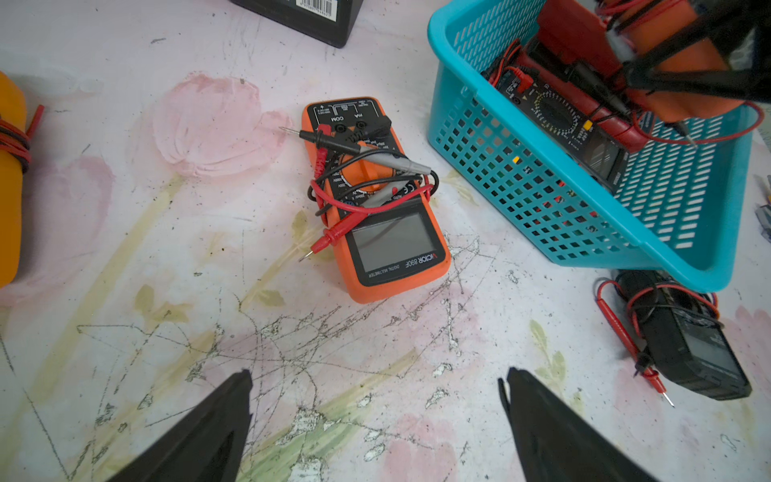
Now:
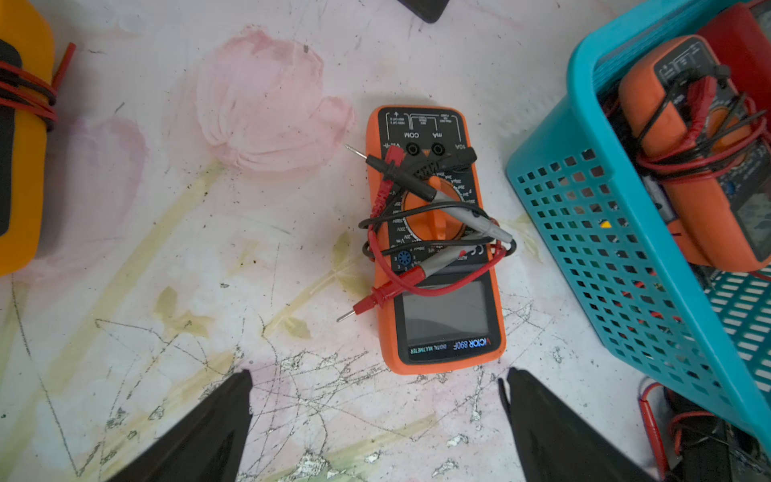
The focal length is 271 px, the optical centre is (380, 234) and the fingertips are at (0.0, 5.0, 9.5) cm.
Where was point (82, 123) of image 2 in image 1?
[53, 166]
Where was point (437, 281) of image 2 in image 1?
[380, 219]
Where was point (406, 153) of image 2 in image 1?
[335, 132]
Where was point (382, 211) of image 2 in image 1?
[323, 174]
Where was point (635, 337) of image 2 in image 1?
[570, 242]
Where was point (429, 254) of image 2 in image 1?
[368, 197]
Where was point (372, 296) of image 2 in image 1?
[326, 236]
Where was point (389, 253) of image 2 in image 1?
[334, 202]
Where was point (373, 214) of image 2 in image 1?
[316, 178]
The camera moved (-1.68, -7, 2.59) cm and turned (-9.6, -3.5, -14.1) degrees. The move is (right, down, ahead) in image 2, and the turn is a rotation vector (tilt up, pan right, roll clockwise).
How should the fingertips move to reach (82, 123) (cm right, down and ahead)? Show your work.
In image 1: (53, 166)
Lens distortion: small
Corrected for the turn = (53, 166) rotated by (9.6, 3.5, 14.1) degrees = (98, 43)
Disparity in y = 43 - 123 = -80 px
Pixels from centre = 43 - 234 = -191 px
Depth = (focal length × move down - pixels from centre × move ahead) / disparity = (271 × (-7) - (-191) × 2.59) / (-80) = (-1897 - (-494.69)) / (-80) = -1402.31 / (-80) = 17.5 cm
Right of the camera ≈ -19.3 cm
Down from the camera ≈ -6.7 cm
From the fingertips = (right, down, depth) - fingertips = (-19.3, -6.7, 17.5) - (0.0, 5.0, 9.5) = (-19.3, -11.7, 8.0) cm
Would the fingertips close on that exact spot? no
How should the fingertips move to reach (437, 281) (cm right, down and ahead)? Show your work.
In image 1: (380, 219)
Lens distortion: small
Corrected for the turn = (380, 219) rotated by (9.6, 3.5, 14.1) degrees = (406, 175)
Disparity in y = 175 - 281 = -106 px
Pixels from centre = 175 - 234 = -59 px
Depth = (focal length × move down - pixels from centre × move ahead) / disparity = (271 × (-7) - (-59) × 2.59) / (-106) = (-1897 - (-152.81)) / (-106) = -1744.19 / (-106) = 16.5 cm
Right of the camera ≈ 3.5 cm
Down from the camera ≈ 2.7 cm
From the fingertips = (right, down, depth) - fingertips = (3.5, 2.7, 16.5) - (0.0, 5.0, 9.5) = (3.5, -2.3, 7.0) cm
Would the fingertips close on that exact spot? no
